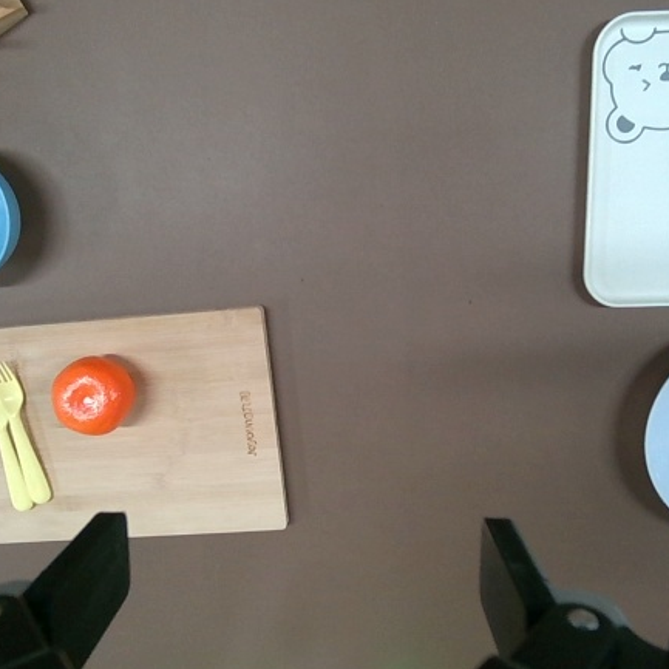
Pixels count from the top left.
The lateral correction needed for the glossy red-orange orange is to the left.
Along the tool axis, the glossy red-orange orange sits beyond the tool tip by 38.9 cm.
